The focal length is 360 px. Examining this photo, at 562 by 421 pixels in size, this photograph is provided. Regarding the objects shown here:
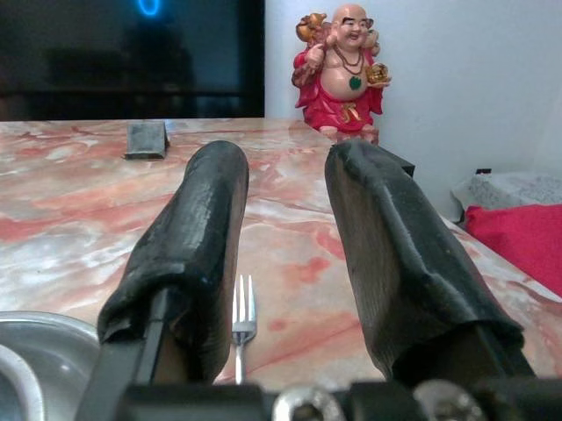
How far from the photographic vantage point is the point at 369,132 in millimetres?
1187

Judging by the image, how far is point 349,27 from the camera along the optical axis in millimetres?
1093

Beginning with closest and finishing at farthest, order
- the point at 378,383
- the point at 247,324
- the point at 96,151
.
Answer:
the point at 378,383 → the point at 247,324 → the point at 96,151

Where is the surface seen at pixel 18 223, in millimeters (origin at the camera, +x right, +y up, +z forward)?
(-264, -19, 361)

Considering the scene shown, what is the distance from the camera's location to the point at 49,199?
0.41 metres

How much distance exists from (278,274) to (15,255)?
0.23 m

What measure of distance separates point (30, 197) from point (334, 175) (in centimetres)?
44.2

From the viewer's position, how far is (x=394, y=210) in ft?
0.21

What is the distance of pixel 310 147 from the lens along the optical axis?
0.67 metres

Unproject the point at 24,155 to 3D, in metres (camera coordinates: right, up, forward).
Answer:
(-0.401, 0.078, 0.562)

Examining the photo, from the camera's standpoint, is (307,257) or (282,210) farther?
(282,210)

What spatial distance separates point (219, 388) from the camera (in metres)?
0.05

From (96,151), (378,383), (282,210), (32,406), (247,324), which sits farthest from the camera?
(96,151)

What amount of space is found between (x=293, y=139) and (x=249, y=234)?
0.40 m

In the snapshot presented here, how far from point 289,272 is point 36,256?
221mm

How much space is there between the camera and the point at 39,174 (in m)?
0.48

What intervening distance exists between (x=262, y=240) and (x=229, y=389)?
294 millimetres

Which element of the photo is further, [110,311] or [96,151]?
[96,151]

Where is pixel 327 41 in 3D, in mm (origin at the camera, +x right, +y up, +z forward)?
(164, 512, 1098)

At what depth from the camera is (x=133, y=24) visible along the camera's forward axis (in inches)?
39.11

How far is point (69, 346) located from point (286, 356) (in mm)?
124

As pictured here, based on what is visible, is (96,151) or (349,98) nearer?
(96,151)

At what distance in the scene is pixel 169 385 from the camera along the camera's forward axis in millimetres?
53
